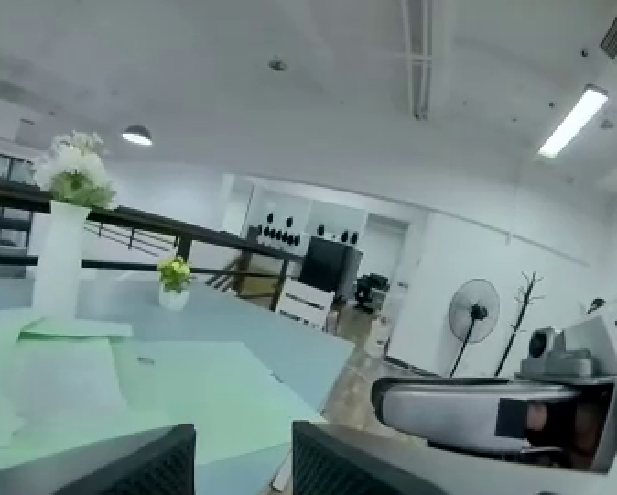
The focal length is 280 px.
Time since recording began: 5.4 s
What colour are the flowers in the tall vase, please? White
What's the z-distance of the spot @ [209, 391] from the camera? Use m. 0.39m.
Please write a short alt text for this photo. Gripper above a table with papers and flowers
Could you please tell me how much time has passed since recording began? 5.4 s
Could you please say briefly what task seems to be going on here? Possibly handling paper on a table
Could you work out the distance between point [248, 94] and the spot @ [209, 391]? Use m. 4.81m.
